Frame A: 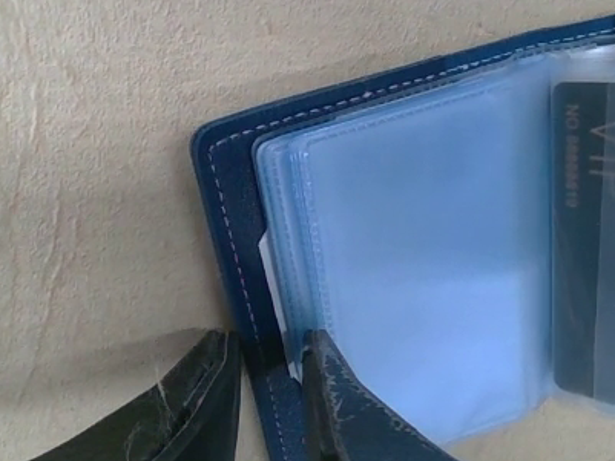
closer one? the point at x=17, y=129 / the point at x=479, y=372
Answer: the point at x=17, y=129
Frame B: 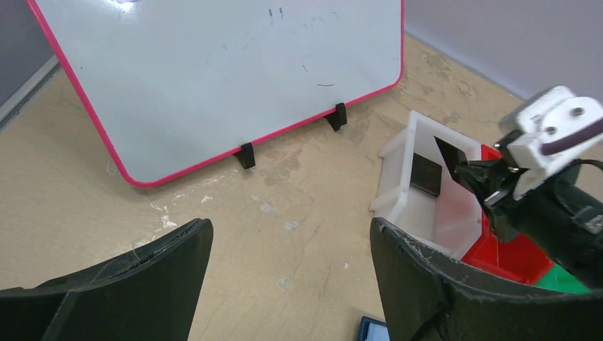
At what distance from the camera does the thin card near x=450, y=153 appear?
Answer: 39.6 cm
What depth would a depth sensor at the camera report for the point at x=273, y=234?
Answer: 37.2 cm
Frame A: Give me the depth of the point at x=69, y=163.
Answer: 13.0 cm
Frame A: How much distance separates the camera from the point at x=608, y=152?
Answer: 14.6 cm
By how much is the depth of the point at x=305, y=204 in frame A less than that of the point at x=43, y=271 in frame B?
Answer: 14.7 cm
